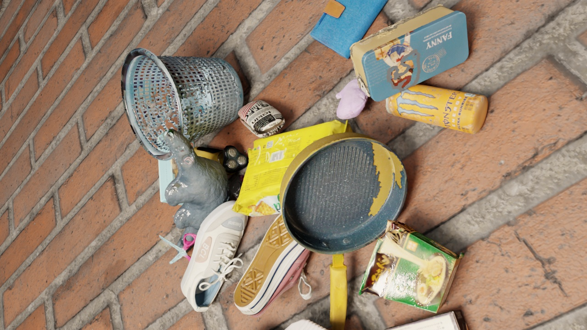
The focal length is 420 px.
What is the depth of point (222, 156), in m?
0.918
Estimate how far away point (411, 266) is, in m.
0.554
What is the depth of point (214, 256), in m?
0.809
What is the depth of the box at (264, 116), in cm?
85.9
